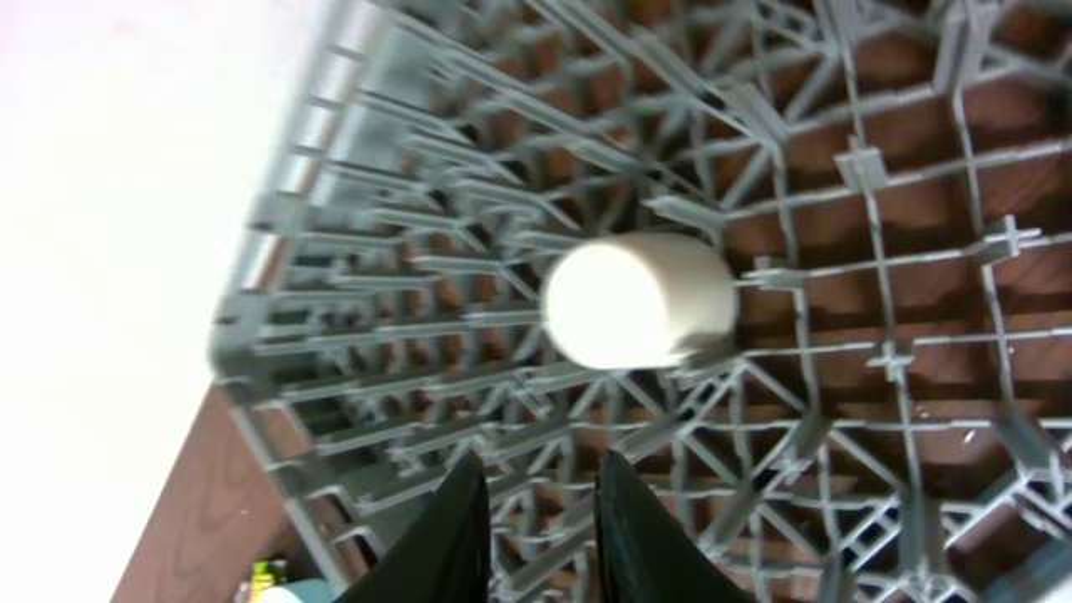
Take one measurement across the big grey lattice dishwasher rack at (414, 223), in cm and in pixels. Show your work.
Physical size ≈ 50.2 cm
Opposite edges: (223, 300), (999, 300)
Size in pixels = 999 − 223 = 776 px
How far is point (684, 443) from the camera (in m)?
0.310
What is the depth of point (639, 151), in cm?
32.0
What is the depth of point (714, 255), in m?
0.288
